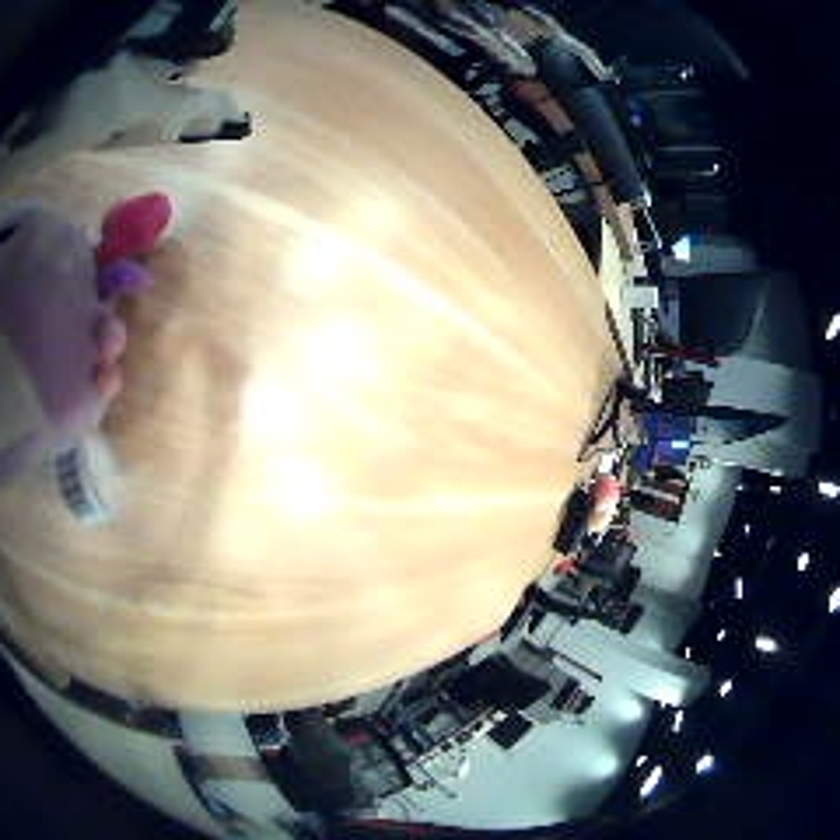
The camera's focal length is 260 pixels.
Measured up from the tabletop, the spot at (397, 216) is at 0 mm.
